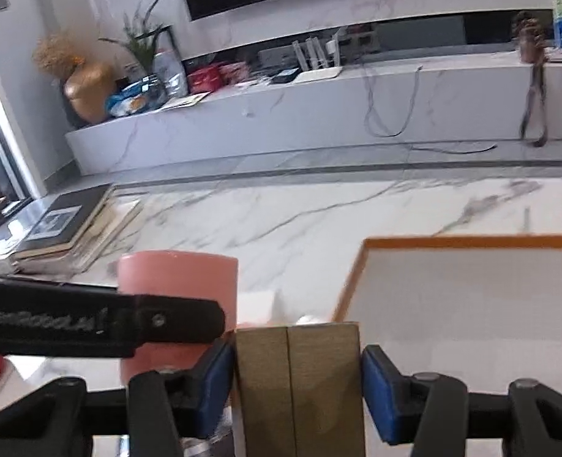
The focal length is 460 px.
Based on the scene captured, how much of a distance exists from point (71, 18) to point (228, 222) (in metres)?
2.527

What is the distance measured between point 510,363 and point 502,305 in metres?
0.054

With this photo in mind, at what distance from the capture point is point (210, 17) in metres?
2.145

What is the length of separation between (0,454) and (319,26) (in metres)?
2.169

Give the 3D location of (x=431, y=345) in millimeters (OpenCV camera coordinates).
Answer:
(138, 107, 397)

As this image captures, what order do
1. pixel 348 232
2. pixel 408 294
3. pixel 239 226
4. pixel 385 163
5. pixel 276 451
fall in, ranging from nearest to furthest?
pixel 276 451 < pixel 408 294 < pixel 348 232 < pixel 239 226 < pixel 385 163

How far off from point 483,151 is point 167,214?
1319 millimetres

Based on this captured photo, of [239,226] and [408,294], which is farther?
[239,226]

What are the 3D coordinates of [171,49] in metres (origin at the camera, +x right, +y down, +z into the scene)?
(-0.596, -0.970, 2.312)

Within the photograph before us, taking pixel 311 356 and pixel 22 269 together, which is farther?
pixel 22 269

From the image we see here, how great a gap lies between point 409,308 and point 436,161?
1402mm

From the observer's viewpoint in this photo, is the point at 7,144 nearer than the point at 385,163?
No

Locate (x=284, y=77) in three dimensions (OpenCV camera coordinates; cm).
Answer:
(1.4, -68.4, 200.9)

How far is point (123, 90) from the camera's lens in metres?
2.543

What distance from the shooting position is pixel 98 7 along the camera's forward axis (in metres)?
2.331

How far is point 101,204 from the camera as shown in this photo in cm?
83.4

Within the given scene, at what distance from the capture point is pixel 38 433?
0.072m

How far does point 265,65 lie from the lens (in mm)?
2198

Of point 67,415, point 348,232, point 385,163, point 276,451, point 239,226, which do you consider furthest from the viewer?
point 385,163

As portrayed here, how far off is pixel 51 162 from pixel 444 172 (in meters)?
2.445

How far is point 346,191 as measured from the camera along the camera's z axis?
2.352 ft

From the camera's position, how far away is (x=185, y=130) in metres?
2.286

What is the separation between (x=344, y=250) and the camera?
0.581 m
